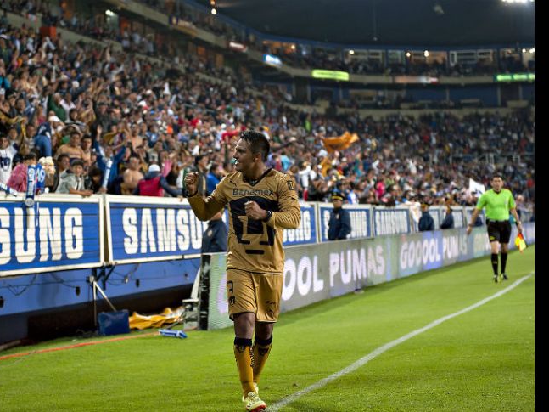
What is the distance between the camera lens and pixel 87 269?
1205 cm

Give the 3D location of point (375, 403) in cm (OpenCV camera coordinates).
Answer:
(78, 153, 617)

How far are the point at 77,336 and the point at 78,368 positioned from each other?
309 cm

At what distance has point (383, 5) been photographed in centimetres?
5853

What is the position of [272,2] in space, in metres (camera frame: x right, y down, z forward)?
(-0.12, -14.36, 55.88)

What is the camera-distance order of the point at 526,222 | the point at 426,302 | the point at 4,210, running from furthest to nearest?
the point at 526,222 > the point at 426,302 > the point at 4,210

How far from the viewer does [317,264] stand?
639 inches

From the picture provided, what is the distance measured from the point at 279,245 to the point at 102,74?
74.4 feet

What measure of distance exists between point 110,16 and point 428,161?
95.0 ft

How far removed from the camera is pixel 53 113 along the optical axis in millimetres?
18054

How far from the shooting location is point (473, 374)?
293 inches

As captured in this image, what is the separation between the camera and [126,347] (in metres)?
10.3

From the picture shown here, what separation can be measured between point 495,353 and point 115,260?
247 inches

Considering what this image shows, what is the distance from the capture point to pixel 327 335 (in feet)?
36.7

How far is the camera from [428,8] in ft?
199

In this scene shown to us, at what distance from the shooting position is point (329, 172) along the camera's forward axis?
3264 centimetres

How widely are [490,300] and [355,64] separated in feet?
203

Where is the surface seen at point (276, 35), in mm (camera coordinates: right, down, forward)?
(146, -14797, 68763)

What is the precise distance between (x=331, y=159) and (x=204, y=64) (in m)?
15.6

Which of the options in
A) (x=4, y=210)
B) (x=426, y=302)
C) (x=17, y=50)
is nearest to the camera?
(x=4, y=210)

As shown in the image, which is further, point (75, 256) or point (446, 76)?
point (446, 76)

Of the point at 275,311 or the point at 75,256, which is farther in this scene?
the point at 75,256

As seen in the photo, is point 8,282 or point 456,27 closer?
point 8,282
